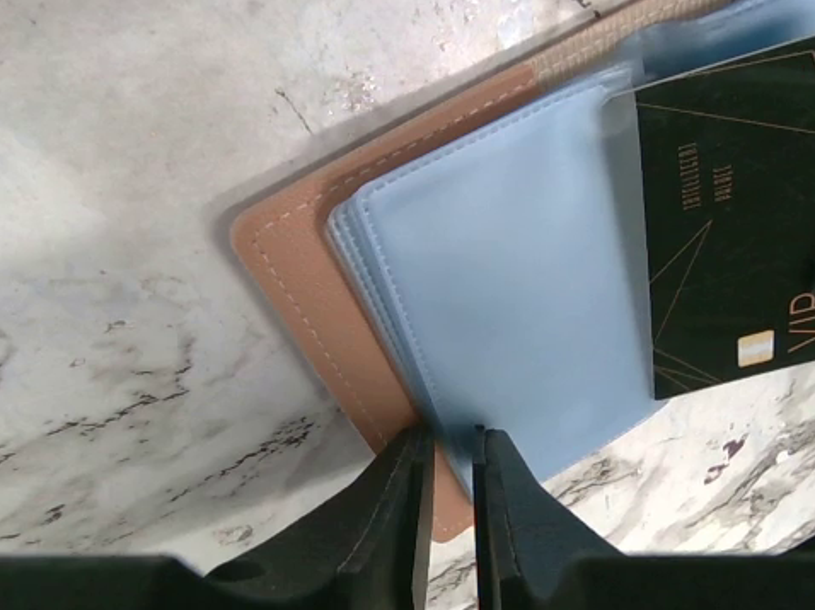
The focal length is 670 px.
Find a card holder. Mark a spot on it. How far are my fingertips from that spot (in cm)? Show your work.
Where the fingertips would meet: at (452, 444), depth ≈ 14.9 cm
Card holder: at (495, 256), depth ≈ 12.7 cm
Ahead = object depth - fingertip depth = 12.7 - 14.9 = -2.2 cm
Right of the fingertips ≈ 0.9 cm
Down from the fingertips ≈ -3.8 cm
Distance = sqrt(ahead^2 + right^2 + down^2) = sqrt((-2.2)^2 + 0.9^2 + (-3.8)^2) = 4.5 cm
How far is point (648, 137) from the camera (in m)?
0.123
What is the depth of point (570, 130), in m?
0.120
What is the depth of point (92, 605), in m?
0.032
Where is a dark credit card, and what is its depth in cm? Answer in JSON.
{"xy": [771, 147], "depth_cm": 12.6}
